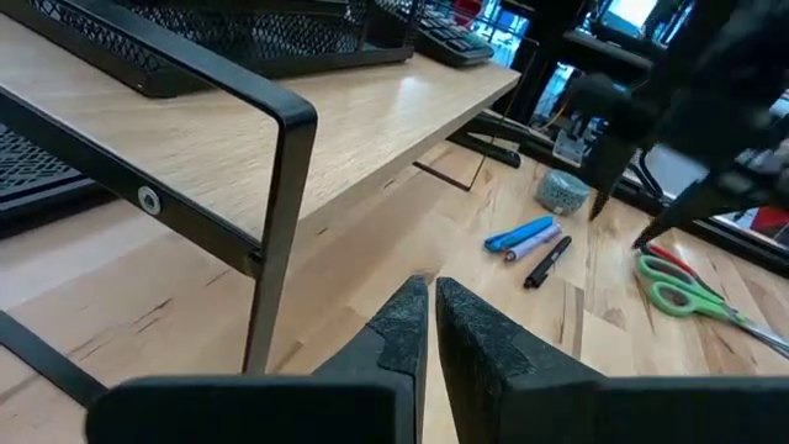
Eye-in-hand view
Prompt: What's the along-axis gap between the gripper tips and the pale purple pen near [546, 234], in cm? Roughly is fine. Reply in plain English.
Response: Roughly 32 centimeters.

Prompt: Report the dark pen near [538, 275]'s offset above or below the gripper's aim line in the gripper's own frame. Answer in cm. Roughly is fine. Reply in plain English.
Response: The gripper's vertical error to the dark pen near [538, 275], expressed in its own frame, is 12 centimeters down.

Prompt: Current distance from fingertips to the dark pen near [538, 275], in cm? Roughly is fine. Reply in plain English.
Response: It's 30 centimeters.

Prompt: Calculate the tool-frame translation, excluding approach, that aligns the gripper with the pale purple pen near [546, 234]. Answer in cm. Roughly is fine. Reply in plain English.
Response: Go 16 centimeters to the right and 11 centimeters down.

